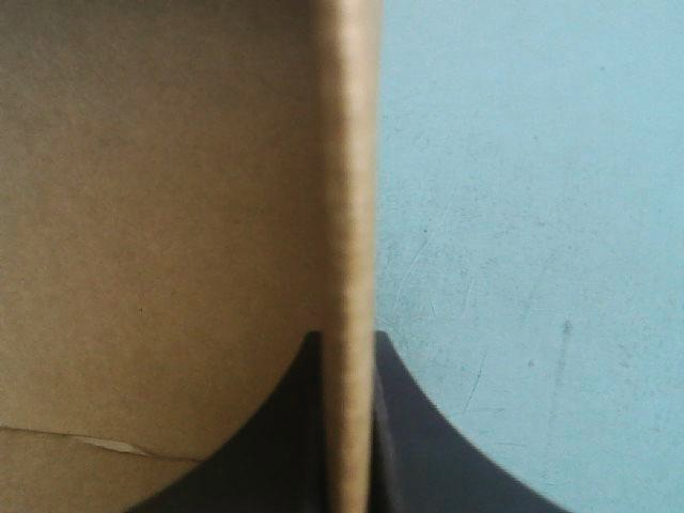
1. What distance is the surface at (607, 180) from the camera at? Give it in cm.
About 40.6 cm.
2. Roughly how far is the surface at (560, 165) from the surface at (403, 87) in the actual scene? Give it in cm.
About 13.5 cm.
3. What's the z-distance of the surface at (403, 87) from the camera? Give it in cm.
About 41.5 cm.
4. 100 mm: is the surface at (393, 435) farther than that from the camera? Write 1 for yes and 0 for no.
0
